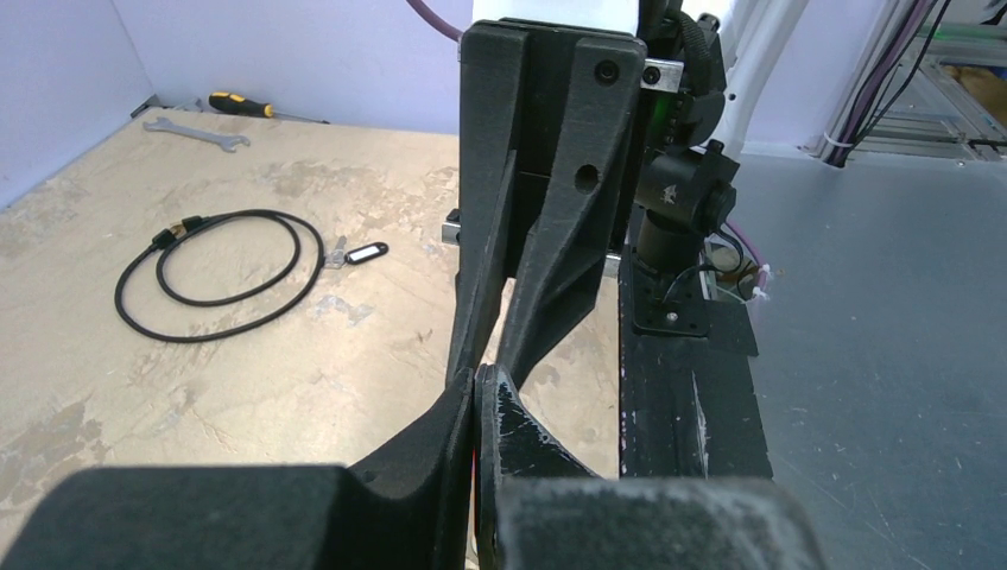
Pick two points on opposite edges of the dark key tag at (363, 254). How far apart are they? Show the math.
True size ≈ 4.6 cm
Endpoints: (346, 260), (388, 246)
Size in the image = √((388 − 346)² + (260 − 246)²) = 44 px
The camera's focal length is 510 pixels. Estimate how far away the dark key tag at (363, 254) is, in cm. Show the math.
Depth = focal length × true size ÷ size in the image = 510 × 4.6 ÷ 44 = 53.3 cm
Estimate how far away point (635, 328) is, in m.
0.475
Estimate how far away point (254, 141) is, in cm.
70.8
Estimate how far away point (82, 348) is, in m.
0.447
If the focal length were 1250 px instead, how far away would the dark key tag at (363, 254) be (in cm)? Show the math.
Depth = focal length × true size ÷ size in the image = 1250 × 4.6 ÷ 44 = 130.7 cm
